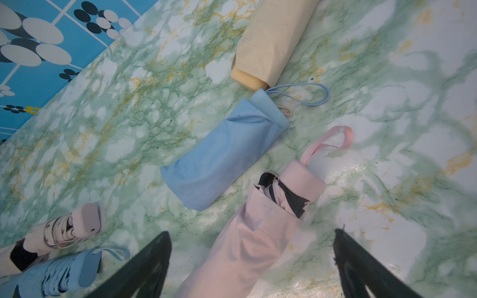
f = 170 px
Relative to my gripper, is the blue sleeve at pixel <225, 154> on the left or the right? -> left
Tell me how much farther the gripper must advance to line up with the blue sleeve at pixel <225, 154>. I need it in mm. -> 98
